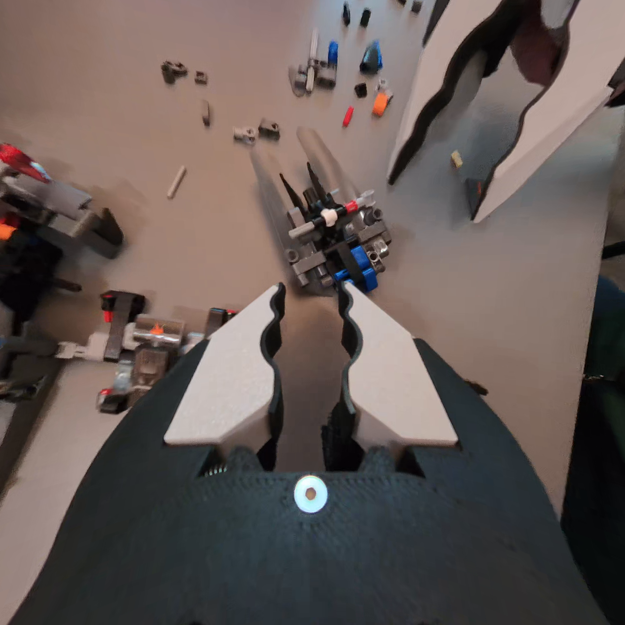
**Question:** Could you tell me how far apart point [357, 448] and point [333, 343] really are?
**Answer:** ~6.7 cm

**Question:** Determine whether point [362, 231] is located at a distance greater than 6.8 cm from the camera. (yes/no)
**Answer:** Yes

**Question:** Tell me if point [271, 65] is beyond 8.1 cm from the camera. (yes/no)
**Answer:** Yes

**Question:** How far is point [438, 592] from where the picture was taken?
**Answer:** ~3.8 cm

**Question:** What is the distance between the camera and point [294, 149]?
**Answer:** ~19.3 cm

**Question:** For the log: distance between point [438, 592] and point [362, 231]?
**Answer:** ~16.0 cm

